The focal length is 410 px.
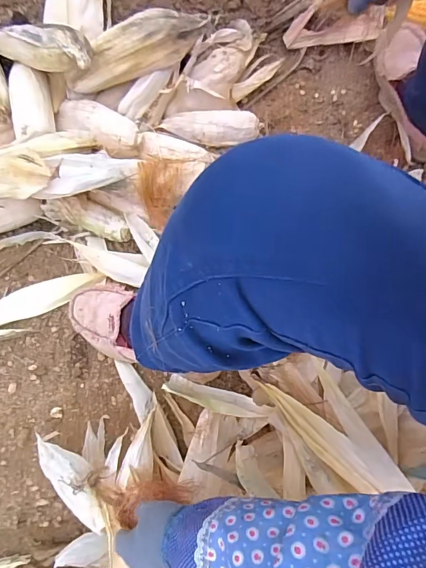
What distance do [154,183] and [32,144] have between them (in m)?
0.175

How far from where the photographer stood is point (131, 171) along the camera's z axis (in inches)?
23.68

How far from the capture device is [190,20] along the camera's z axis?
2.152 feet

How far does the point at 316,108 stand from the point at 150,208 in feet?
1.254

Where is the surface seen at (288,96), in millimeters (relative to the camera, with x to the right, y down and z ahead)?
(139, -344, 776)

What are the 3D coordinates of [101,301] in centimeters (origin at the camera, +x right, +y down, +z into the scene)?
(-15.9, 2.6, 57.8)

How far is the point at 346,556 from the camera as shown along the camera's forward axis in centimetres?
23.7

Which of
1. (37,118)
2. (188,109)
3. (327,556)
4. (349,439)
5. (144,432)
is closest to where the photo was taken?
(327,556)

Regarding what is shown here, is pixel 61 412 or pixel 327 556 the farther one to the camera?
pixel 61 412

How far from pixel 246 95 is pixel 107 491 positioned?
0.674 m

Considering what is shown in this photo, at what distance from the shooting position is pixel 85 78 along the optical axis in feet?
2.161

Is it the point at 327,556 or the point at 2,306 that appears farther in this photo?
the point at 2,306

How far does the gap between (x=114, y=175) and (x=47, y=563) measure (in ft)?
1.985

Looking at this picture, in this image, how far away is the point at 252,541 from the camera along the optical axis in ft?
0.961

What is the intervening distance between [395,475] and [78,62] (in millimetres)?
676

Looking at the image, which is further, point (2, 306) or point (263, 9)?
point (263, 9)

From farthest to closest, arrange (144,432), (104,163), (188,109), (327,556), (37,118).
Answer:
1. (188,109)
2. (37,118)
3. (104,163)
4. (144,432)
5. (327,556)

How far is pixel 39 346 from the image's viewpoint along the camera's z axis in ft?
1.980

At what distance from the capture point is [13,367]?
0.602m

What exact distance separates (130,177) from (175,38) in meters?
0.225

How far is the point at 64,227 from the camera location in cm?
67.2

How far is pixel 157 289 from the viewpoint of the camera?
0.261 m

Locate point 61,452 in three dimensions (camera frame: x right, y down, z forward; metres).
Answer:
(-0.189, 0.211, 0.495)
